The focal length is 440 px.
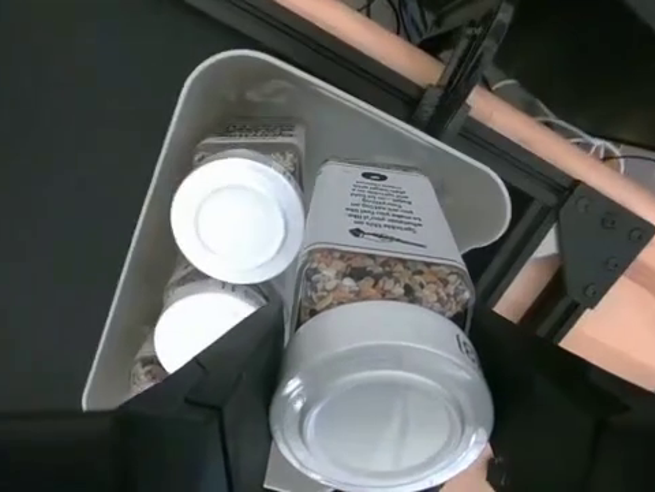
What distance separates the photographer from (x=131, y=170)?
25.3 cm

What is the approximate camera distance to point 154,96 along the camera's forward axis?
0.238 meters

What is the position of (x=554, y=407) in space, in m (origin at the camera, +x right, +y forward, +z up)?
(0.037, 0.070, -0.026)

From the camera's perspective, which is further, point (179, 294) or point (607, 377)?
point (179, 294)

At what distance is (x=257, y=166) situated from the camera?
0.461 feet

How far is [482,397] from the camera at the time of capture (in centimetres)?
8.5

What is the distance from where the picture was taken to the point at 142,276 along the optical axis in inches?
7.64

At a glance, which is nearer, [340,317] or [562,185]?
[340,317]

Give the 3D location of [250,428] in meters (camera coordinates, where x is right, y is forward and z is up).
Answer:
(-0.013, 0.076, -0.031)

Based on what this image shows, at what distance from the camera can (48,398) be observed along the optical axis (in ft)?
1.011

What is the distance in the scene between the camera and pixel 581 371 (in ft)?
0.235

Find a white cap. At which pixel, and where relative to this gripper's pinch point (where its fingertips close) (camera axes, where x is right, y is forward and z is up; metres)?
(377, 390), offset (-0.004, -0.024, -0.009)

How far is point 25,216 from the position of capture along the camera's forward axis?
0.261 meters

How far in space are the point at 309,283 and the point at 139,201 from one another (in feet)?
0.634

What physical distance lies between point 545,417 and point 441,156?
12.0 cm

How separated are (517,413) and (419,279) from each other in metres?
0.033
